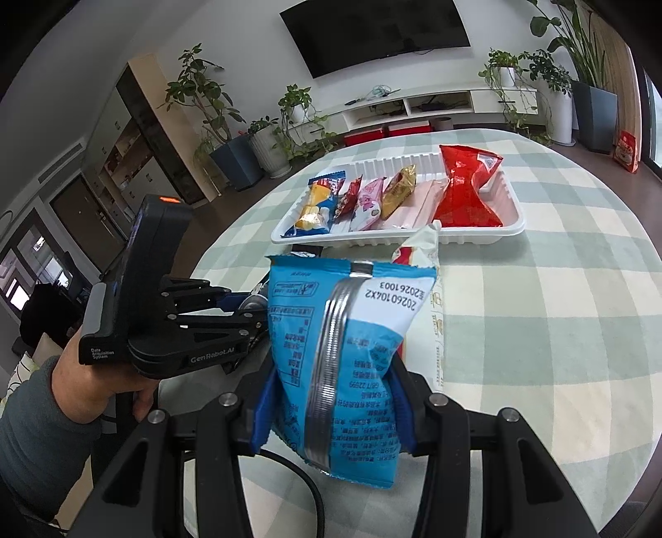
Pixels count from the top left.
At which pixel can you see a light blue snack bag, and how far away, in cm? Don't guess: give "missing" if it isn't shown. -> (351, 323), 8.5 cm
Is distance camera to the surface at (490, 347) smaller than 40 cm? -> yes
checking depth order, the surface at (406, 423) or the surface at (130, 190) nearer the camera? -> surface at (406, 423)
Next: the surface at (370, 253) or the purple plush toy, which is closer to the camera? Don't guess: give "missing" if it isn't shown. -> missing
